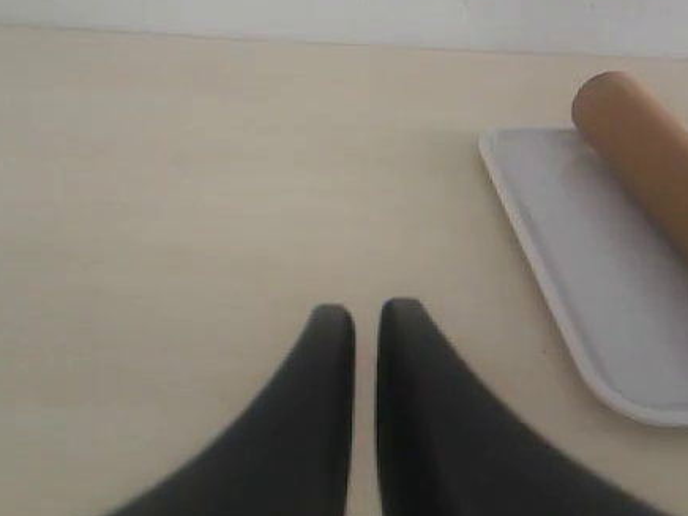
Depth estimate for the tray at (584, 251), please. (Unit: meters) 0.435 meters.
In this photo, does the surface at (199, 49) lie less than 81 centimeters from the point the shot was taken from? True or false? True.
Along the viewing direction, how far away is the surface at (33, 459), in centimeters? 31.5 centimeters.
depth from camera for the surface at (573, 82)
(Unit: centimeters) 62.3 centimeters.
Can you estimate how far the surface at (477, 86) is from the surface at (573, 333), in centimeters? 28.3 centimeters.
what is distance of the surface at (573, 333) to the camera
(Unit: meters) 0.383 meters.
